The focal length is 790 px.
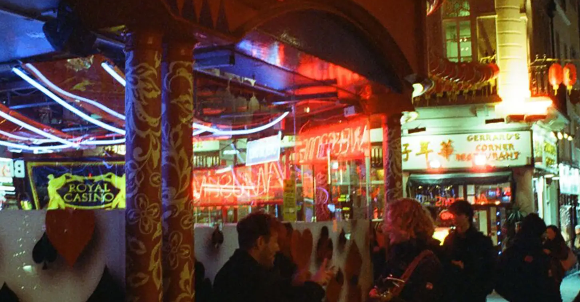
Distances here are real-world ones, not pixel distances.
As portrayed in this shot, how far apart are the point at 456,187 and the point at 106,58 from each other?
18.5 meters

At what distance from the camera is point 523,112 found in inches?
906

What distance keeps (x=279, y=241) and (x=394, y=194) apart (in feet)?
15.0

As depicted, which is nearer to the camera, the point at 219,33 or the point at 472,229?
the point at 219,33

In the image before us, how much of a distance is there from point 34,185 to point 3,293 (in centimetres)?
915

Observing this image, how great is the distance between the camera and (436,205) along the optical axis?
2290cm

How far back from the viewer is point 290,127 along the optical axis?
41.4ft

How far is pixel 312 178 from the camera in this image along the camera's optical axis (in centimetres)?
1219

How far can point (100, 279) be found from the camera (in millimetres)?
4816

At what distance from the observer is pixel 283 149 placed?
12742 millimetres

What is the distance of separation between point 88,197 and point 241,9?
19.6 ft

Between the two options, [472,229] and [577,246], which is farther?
[577,246]

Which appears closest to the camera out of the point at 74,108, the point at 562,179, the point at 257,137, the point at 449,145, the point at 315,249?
the point at 315,249

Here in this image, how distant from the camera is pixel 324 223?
25.0 feet

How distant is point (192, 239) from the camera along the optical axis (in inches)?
213

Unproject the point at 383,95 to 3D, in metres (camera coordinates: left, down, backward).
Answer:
(-1.23, -0.72, -10.26)

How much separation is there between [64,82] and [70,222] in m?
4.06

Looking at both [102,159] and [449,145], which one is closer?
[102,159]

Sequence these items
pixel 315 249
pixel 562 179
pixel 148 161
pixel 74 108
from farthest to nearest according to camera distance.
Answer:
pixel 562 179, pixel 74 108, pixel 315 249, pixel 148 161

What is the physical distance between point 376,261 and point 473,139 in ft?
51.4

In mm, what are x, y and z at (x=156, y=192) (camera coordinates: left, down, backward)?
(858, 265, -5055)

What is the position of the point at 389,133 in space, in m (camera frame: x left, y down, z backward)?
(-1.31, -0.24, -10.36)

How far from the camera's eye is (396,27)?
9.81 metres
